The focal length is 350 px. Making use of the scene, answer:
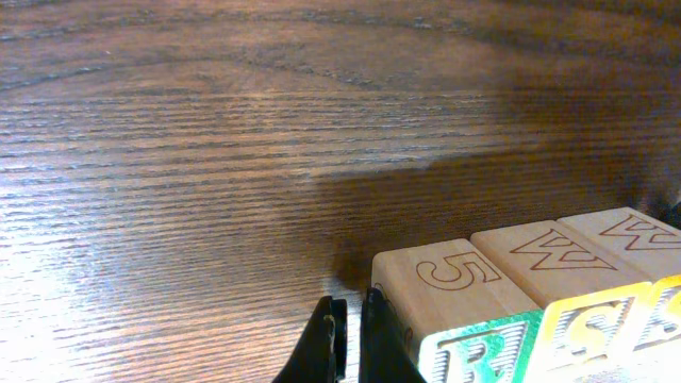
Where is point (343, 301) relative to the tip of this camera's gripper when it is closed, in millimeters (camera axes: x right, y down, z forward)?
(1, -2, 4)

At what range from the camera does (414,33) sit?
7.6 cm

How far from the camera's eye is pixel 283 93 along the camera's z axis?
0.07 meters

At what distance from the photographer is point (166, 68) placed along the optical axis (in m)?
0.07

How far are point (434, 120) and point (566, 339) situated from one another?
0.204ft

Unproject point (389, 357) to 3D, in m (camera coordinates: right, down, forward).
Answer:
(0.009, 0.032, 0.066)

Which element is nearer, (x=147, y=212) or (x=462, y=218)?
(x=147, y=212)

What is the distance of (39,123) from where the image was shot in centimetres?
6.5

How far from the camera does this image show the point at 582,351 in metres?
0.09

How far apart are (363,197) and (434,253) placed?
26mm

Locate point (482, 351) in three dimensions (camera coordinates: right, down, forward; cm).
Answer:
(3.1, 3.5, 7.6)

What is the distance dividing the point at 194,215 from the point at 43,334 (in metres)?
0.05

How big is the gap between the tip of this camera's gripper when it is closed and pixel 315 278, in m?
0.01

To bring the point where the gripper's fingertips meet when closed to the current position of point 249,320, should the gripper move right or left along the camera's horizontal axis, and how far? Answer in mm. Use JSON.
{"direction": "left", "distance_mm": 25}

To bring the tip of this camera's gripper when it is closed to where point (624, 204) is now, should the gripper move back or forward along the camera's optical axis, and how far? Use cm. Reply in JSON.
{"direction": "forward", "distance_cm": 2.0}

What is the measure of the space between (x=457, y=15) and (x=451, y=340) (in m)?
0.07

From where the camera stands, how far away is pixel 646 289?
0.08 metres

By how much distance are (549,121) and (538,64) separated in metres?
0.02

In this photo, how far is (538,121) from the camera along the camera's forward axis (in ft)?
0.30

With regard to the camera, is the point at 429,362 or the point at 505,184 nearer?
the point at 429,362

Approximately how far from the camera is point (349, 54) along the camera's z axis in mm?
74

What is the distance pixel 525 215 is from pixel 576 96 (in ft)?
0.12

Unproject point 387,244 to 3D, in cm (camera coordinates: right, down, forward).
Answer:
(1.3, 1.5, 9.7)

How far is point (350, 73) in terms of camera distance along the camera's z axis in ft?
0.25
